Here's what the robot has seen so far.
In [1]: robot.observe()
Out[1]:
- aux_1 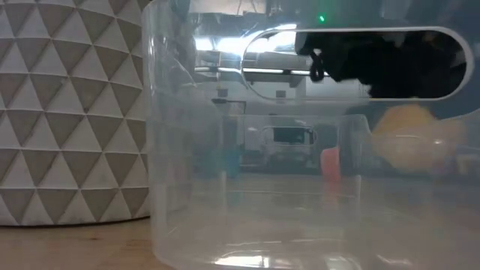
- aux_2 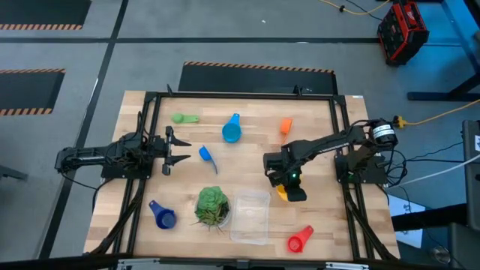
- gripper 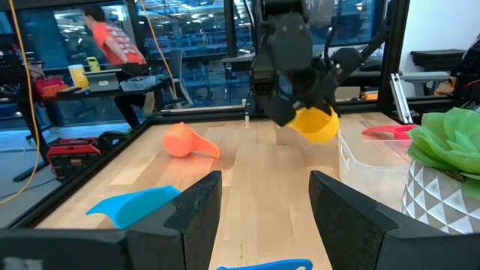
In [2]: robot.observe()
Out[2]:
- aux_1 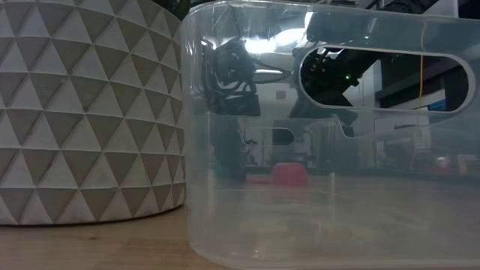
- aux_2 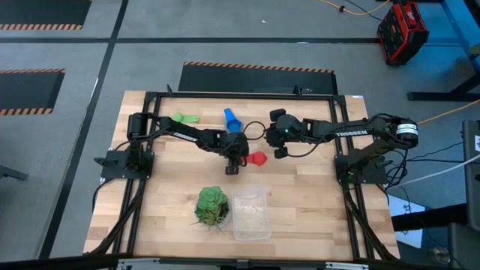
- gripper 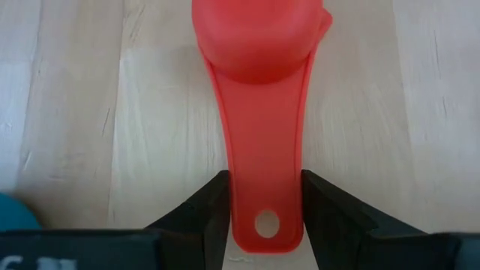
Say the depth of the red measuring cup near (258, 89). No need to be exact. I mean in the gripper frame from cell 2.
4 inches
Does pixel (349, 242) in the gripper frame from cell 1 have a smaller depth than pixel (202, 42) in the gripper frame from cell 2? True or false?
True
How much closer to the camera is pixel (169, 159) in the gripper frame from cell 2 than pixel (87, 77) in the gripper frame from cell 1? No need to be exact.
70 inches
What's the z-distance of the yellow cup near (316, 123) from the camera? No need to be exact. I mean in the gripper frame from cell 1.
19 inches
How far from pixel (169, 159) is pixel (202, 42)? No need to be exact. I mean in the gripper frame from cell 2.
2 inches
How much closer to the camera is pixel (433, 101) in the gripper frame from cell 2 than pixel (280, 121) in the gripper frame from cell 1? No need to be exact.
14 inches
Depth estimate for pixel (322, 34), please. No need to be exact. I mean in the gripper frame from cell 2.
4 inches
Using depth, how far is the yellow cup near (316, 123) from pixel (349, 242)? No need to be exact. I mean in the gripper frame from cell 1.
17 inches
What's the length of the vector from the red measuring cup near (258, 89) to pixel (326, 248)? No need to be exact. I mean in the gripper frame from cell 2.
3 inches
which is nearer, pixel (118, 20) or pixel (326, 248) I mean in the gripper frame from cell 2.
Pixel (326, 248)
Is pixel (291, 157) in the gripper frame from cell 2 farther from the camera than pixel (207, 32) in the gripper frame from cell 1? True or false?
False
